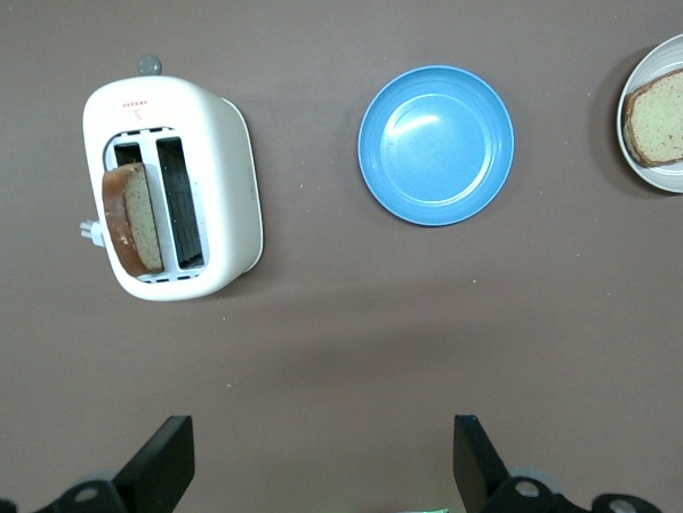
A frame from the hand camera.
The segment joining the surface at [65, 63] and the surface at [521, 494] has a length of 685 mm.
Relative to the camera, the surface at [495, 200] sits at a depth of 592 mm.
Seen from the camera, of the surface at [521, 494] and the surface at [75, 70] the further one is the surface at [75, 70].
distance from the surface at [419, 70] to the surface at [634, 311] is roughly 450 mm
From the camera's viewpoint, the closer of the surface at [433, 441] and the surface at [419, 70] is the surface at [419, 70].
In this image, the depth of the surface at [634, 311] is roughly 614 mm.
